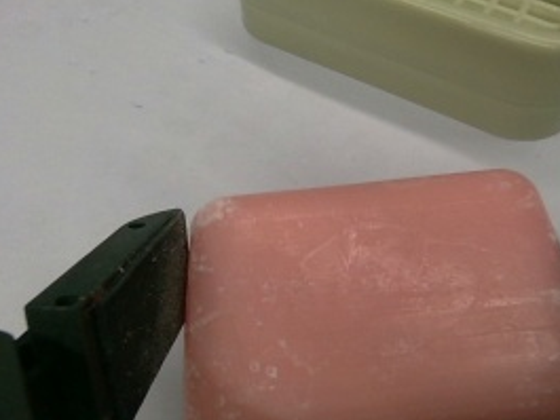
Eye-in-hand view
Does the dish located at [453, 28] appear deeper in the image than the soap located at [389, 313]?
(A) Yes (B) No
A
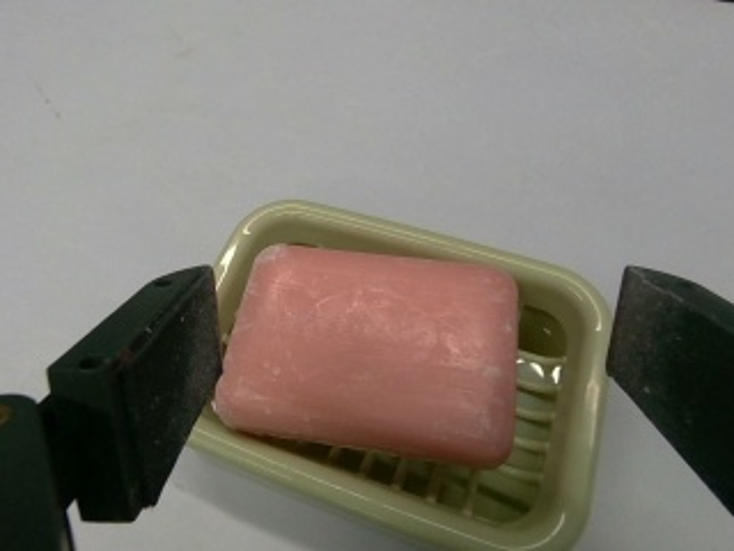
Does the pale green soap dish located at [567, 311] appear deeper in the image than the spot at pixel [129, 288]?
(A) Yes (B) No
B
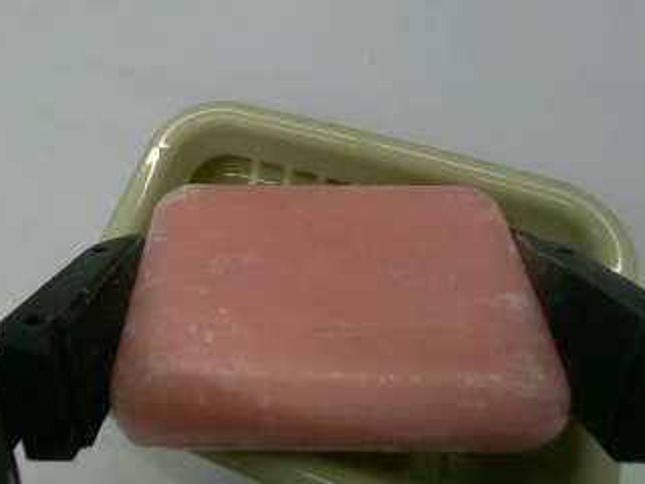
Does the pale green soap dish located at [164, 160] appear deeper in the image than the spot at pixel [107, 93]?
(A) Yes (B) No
B
